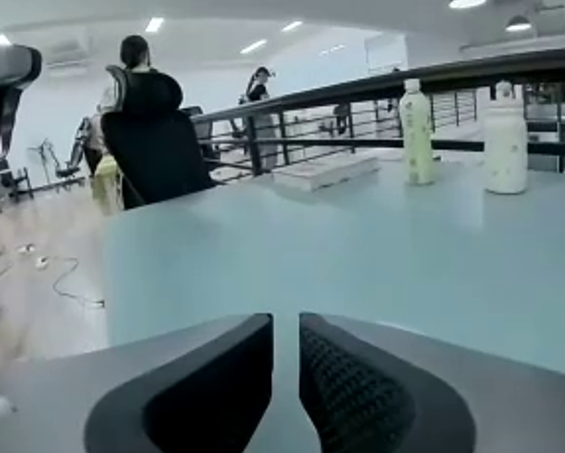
- I want to know how far point (347, 60) is from the camera. Round it.
- Approx. 483 cm
- Checking: how far is point (493, 199) from my camera right now? Round it.
- Approx. 45 cm
- how far away is point (300, 304) from the camera in this shot
Round it.
- Approx. 31 cm
- Which is at a greater distance from the camera, point (306, 288) or point (367, 227)?
- Point (367, 227)
